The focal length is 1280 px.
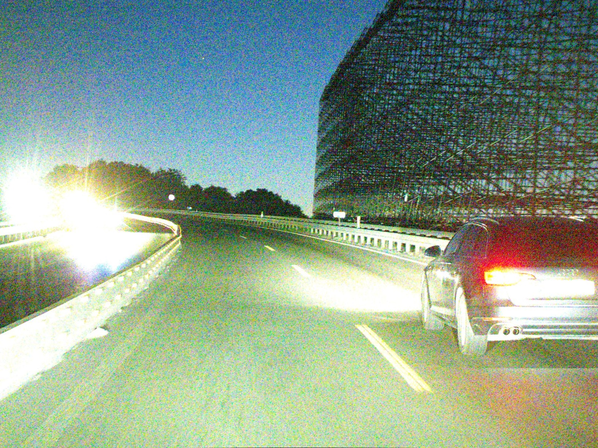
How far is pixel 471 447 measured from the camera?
829 cm

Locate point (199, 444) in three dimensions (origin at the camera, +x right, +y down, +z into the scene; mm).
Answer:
(-648, 1419, 8314)

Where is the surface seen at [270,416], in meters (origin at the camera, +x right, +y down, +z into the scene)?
(-0.21, 1.42, 9.48)

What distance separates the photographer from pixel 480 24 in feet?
201

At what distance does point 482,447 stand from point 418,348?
19.1 feet

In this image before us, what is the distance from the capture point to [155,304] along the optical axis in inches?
792

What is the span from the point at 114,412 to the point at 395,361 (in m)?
4.00

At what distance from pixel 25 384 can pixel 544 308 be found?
4547 millimetres

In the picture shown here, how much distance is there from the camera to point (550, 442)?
846cm

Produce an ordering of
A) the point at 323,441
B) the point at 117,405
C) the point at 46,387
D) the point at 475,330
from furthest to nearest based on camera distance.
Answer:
the point at 475,330
the point at 46,387
the point at 117,405
the point at 323,441

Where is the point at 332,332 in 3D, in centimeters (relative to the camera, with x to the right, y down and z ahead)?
(40, 133, 1572)

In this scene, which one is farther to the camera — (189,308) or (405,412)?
(189,308)

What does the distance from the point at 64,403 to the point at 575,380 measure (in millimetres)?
4596

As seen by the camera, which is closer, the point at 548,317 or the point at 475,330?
the point at 548,317

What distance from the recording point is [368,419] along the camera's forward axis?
30.2 feet

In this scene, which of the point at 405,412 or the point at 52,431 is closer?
the point at 52,431

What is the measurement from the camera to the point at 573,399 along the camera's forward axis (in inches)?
409

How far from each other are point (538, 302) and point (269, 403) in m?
2.89

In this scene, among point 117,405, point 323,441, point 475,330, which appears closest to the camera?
point 323,441

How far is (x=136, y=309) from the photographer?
62.5 feet

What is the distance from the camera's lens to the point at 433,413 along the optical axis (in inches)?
376

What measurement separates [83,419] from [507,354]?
4428mm

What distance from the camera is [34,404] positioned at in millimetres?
9892
